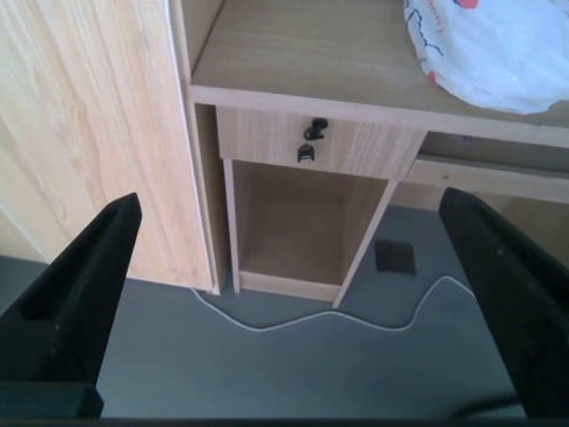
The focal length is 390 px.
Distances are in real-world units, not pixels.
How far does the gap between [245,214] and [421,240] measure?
616 mm

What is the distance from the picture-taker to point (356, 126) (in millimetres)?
563

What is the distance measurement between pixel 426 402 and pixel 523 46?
34.32 inches

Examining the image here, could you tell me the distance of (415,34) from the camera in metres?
0.564

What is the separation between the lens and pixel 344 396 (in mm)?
1007

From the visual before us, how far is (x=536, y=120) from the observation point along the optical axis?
1.721 feet

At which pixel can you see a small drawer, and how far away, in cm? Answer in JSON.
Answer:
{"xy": [319, 145], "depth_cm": 59.6}

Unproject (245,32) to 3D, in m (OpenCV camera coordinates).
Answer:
(-0.059, -0.272, 0.598)

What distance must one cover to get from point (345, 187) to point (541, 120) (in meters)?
0.684

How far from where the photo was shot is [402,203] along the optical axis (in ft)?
4.384

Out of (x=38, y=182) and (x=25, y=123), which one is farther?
(x=38, y=182)

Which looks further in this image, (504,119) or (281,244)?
(281,244)

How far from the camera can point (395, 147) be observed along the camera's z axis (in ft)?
1.936

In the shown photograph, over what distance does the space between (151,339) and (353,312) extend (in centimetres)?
56.5

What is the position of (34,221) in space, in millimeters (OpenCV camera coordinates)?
(-563, 18, 849)

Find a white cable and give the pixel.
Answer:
(331, 312)

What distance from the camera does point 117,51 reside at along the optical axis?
490mm

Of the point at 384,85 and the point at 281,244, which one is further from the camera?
the point at 281,244

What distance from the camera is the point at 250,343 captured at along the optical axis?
105.7 cm
